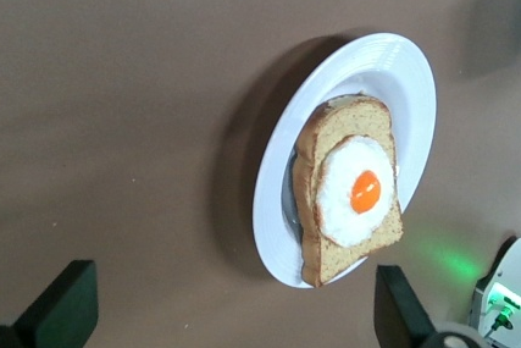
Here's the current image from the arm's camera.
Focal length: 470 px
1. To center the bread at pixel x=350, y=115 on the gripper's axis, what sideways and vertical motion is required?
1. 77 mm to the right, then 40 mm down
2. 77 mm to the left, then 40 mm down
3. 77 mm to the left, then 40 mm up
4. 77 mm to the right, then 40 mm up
4.
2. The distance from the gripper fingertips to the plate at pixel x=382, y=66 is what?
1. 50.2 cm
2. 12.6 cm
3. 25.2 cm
3.
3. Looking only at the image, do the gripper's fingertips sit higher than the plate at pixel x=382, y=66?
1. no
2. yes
1.
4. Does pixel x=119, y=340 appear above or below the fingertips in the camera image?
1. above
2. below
2.
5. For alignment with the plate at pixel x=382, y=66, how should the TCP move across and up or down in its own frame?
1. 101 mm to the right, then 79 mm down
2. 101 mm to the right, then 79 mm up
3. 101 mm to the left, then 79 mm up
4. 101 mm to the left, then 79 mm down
2.
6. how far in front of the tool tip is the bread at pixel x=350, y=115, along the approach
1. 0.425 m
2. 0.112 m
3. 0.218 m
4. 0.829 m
3.
